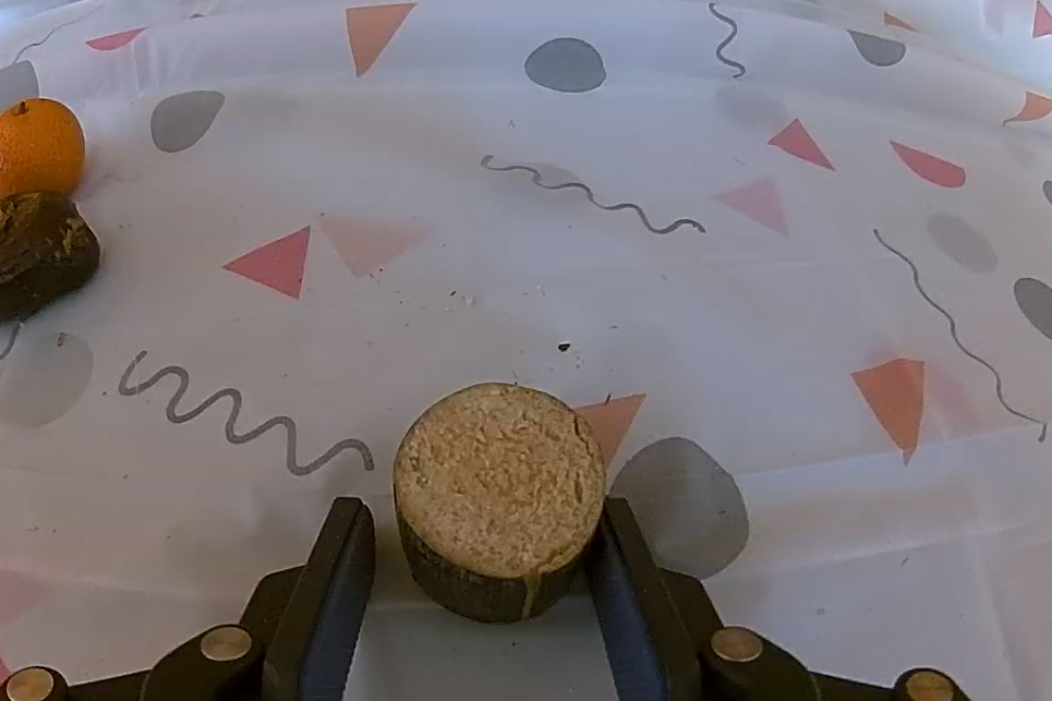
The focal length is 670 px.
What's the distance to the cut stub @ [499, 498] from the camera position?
approx. 10.2 cm
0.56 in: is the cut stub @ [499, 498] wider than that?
yes
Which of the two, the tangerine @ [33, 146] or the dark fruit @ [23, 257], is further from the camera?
the tangerine
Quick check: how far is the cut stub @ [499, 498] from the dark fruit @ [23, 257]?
approx. 13.7 cm
